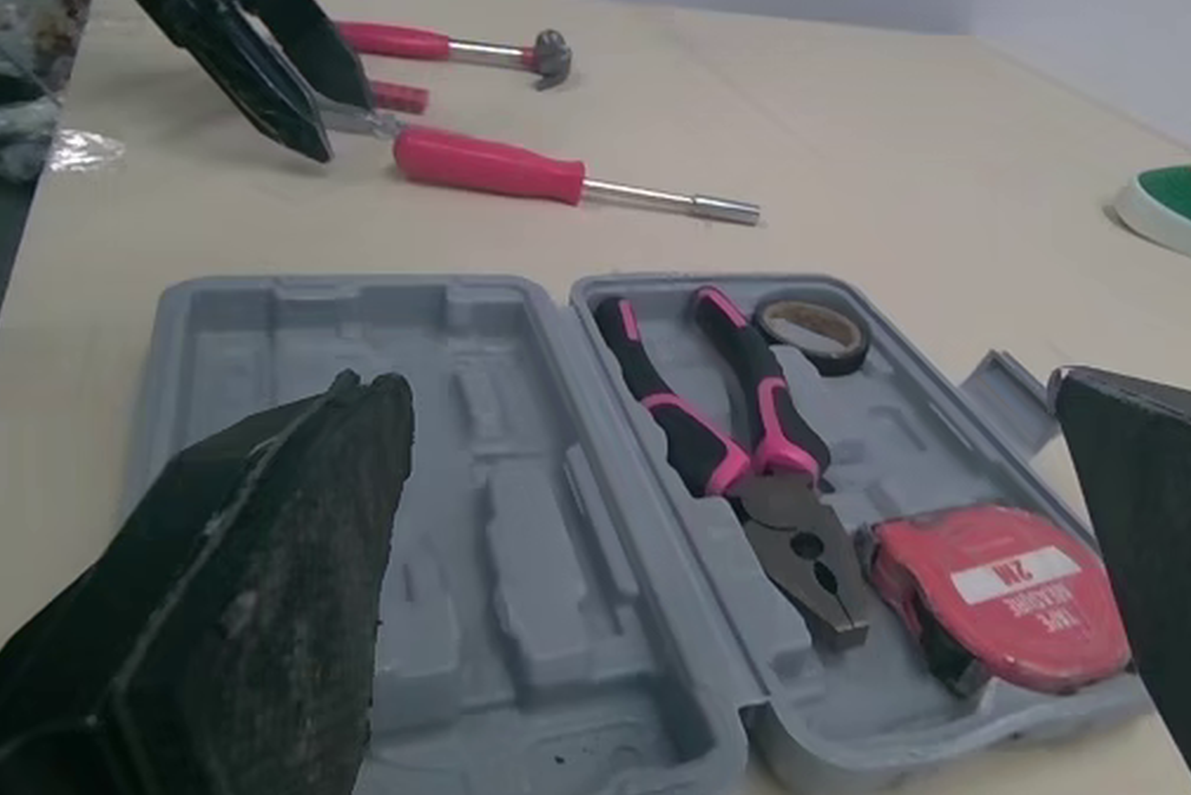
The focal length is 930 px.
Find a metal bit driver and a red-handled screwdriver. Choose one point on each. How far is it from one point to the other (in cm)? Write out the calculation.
Metal bit driver: pixel (798, 536), depth ≈ 25.0 cm
Red-handled screwdriver: pixel (435, 156), depth ≈ 41.2 cm
Offset across the image ≈ 18.9 cm
Depth offset = 41.2 - 25.0 = 16.2 cm
Total distance = sqrt(offset across the image^2 + depth offset^2) = sqrt(18.9^2 + 16.2^2) = 24.9 cm
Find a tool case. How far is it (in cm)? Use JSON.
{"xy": [588, 647], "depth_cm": 20.7}
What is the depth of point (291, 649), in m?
0.066
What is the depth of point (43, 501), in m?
0.230
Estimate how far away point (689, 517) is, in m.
0.242
